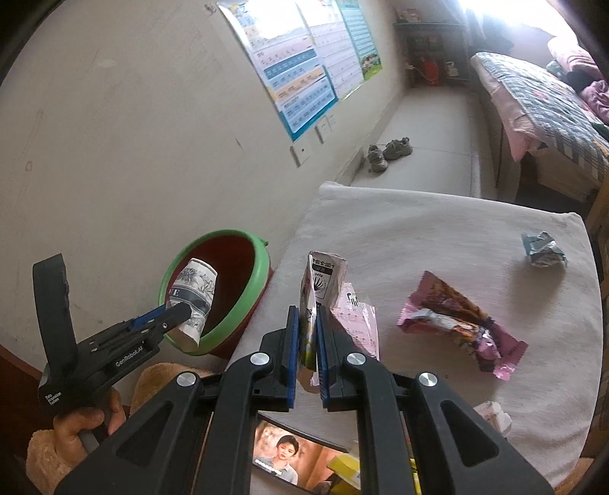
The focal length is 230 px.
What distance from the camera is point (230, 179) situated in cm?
60.5

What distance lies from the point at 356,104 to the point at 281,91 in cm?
57.7

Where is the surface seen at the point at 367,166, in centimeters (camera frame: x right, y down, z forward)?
(33.0, -48.7, 115.5)

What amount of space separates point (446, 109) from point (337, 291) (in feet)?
6.34

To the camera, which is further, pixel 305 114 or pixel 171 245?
pixel 305 114

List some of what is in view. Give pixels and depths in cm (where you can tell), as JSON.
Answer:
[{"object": "phone", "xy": [297, 453], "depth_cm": 19.1}, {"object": "cup", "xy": [192, 293], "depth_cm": 22.1}, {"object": "bed", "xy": [544, 99]}, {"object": "flattened pink carton", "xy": [324, 289], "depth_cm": 13.5}, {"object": "grey-covered table", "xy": [437, 228], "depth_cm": 29.8}, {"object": "pink-brown snack wrapper", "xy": [461, 324], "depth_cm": 17.3}]

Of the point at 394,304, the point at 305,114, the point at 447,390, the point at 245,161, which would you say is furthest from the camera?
the point at 305,114

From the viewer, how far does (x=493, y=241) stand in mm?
249

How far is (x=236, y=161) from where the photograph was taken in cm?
60.1

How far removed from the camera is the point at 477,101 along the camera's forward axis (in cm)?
123.3

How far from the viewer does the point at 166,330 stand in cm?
17.5

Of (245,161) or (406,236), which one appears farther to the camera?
(245,161)

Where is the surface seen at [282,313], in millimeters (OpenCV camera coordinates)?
(-32, 77, 315)

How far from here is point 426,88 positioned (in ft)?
5.25

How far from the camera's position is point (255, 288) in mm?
320

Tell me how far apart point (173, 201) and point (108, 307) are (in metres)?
0.30

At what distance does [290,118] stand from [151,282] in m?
0.67

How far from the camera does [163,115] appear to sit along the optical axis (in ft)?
1.28
